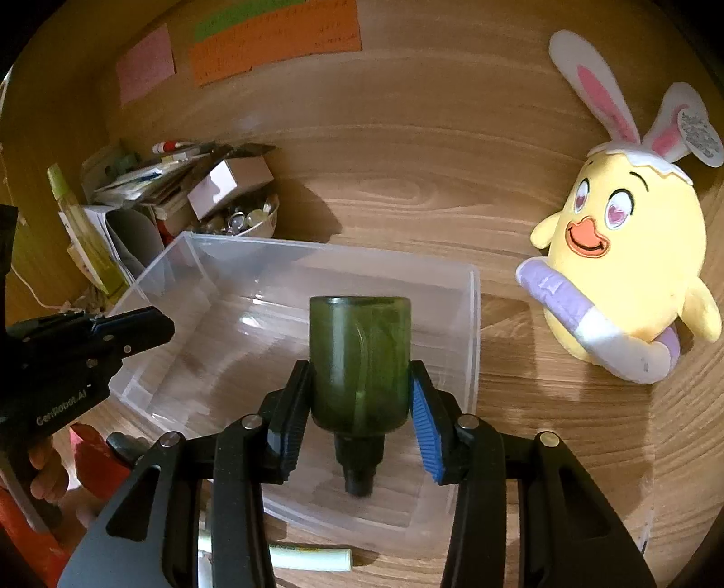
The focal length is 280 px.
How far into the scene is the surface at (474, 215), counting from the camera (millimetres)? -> approximately 271 mm
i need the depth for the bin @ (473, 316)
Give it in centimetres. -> approximately 14.2 cm
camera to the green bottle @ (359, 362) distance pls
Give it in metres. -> approximately 0.098 m
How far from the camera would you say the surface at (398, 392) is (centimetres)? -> approximately 10.0 cm
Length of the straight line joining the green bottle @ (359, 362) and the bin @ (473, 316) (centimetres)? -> approximately 7.8 cm
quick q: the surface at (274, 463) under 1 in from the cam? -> no
